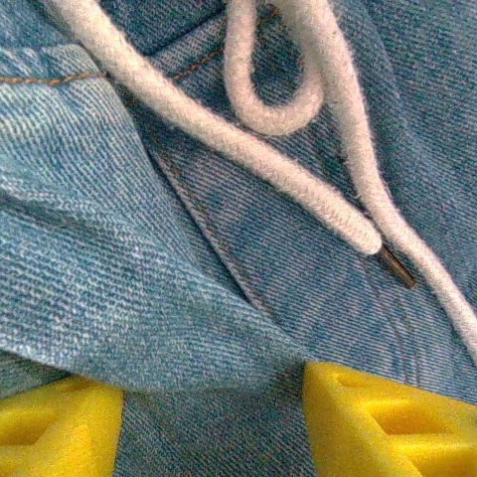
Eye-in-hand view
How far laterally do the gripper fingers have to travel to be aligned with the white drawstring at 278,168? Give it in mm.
right by 15mm
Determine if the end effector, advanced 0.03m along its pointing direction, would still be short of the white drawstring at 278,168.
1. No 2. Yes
1
